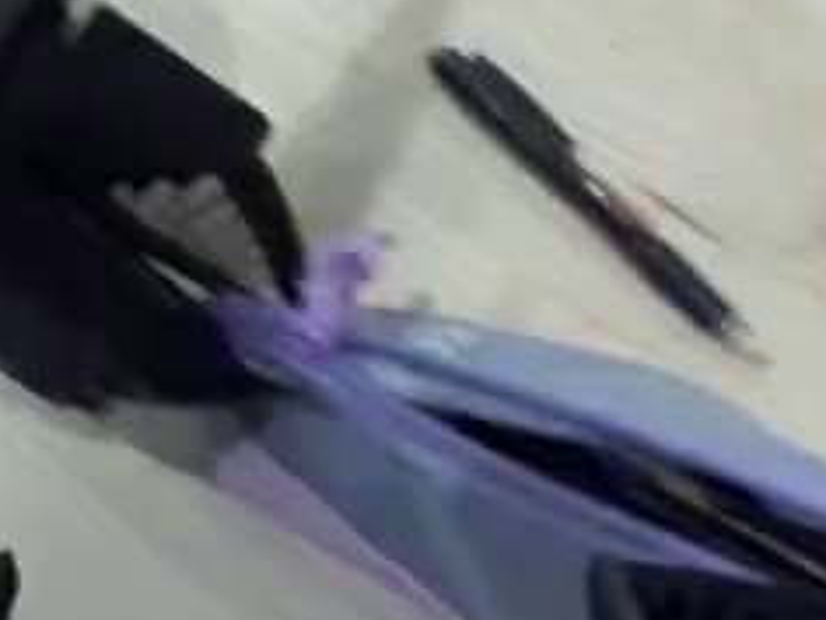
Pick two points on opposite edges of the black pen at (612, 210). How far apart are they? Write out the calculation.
Actual size ~ 13.1 cm
Edges: (442, 51), (747, 336)
Size in pixels = sqrt((747 - 442)**2 + (336 - 51)**2) = 417 px
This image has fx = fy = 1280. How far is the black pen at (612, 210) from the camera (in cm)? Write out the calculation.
Depth = focal length * actual size / size in pixels = 1280 * 13.1 / 417 = 40.2 cm
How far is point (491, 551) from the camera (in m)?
0.32
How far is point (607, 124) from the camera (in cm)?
40.6
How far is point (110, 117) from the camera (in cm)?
30.4
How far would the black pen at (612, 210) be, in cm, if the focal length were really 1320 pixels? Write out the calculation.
Depth = focal length * actual size / size in pixels = 1320 * 13.1 / 417 = 41.5 cm
